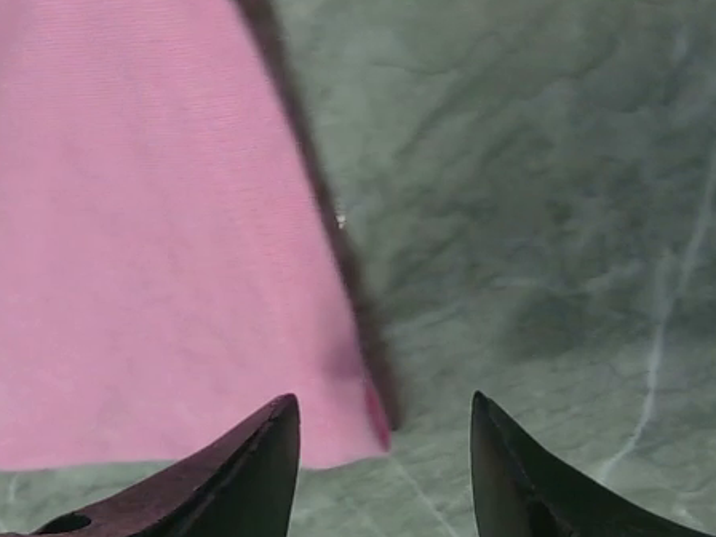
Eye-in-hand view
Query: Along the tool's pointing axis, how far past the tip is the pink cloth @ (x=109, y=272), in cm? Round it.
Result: Still 4 centimetres.
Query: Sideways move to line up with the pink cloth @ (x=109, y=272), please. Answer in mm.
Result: For the pink cloth @ (x=109, y=272): 72 millimetres left.
